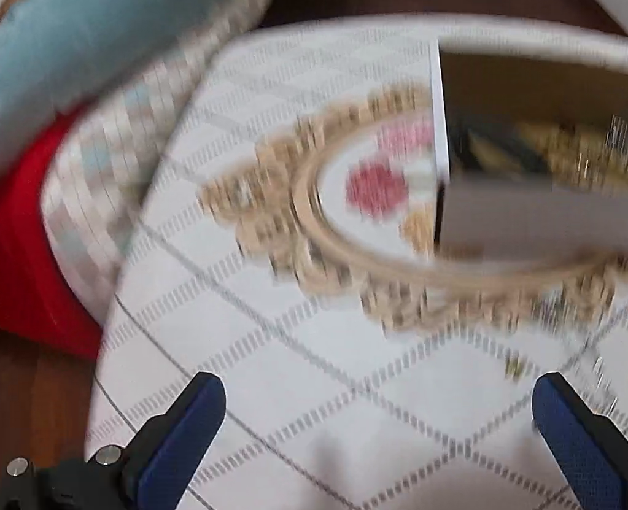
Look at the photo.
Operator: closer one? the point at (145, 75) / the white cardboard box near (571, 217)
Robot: The white cardboard box near (571, 217), I think.
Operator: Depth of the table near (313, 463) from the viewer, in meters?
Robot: 0.182 m.
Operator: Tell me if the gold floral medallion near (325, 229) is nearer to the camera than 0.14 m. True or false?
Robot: False
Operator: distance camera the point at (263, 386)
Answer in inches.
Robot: Maybe 8.2 in.
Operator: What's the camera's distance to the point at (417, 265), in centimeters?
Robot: Estimated at 21.9 cm.
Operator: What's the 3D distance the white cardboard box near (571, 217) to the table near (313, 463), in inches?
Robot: Close to 7.4 in.
